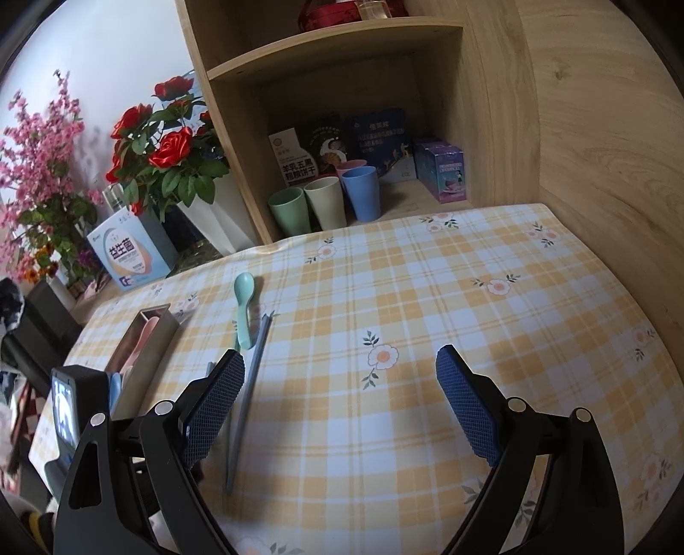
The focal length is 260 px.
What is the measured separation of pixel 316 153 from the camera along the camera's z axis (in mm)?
563

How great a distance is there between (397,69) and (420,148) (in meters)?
0.26

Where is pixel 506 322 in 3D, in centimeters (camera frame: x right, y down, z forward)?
(17.9, 4.2, 23.8)

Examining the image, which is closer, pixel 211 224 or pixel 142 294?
pixel 211 224

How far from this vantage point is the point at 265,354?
0.29 metres

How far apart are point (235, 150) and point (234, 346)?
304mm

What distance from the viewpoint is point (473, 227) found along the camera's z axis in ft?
1.26

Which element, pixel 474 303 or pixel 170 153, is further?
pixel 170 153

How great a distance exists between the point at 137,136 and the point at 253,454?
0.47 m

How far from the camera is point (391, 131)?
586 mm

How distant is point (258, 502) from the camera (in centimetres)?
15.9

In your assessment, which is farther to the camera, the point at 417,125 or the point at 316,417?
the point at 417,125

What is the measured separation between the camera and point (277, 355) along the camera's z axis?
0.29m

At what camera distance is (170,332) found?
0.36 m

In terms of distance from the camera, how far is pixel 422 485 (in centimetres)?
14.7

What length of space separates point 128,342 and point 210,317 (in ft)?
0.56

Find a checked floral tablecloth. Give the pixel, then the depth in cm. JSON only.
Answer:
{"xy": [427, 299], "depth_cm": 29.8}

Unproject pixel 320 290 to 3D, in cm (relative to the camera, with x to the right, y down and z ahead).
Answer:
(-2.3, 1.0, 36.1)

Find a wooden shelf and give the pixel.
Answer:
(342,51)
